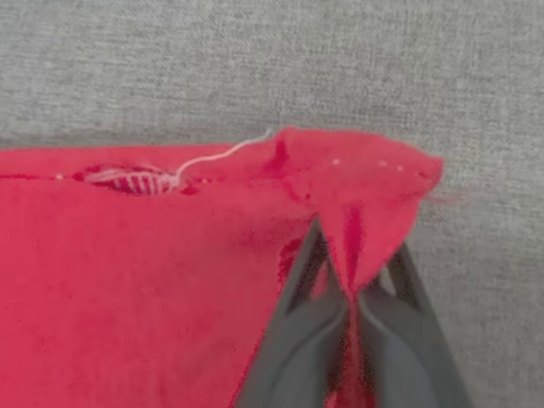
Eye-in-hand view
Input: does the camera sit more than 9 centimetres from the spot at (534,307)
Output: Yes.
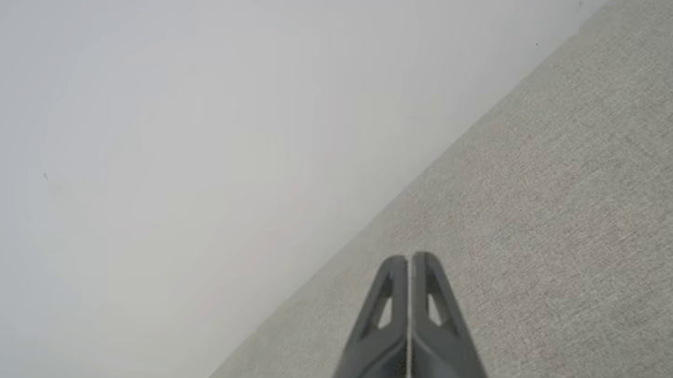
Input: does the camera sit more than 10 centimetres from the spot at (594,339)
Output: Yes.
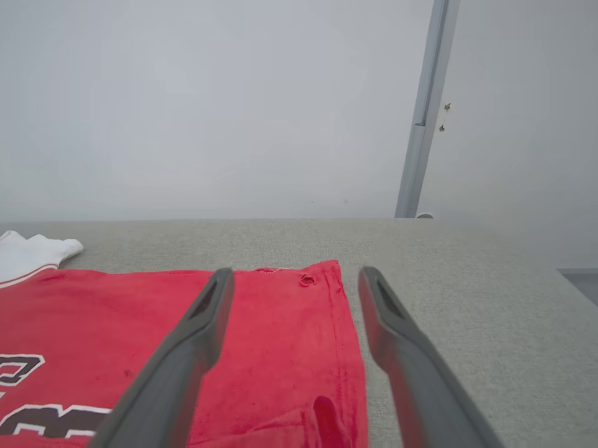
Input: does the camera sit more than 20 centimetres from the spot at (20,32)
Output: Yes.
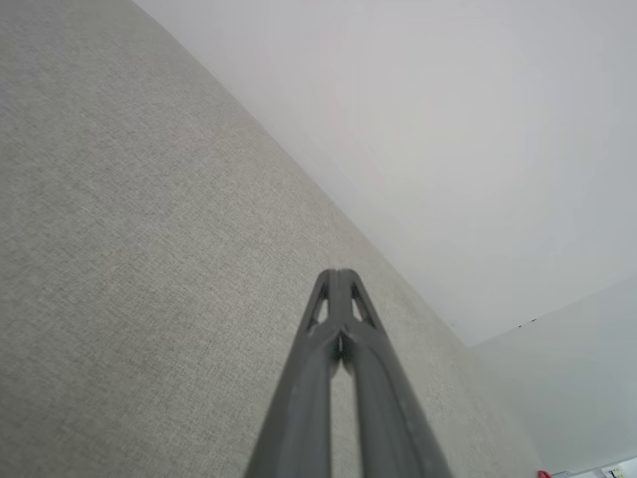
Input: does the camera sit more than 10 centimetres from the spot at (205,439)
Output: Yes.
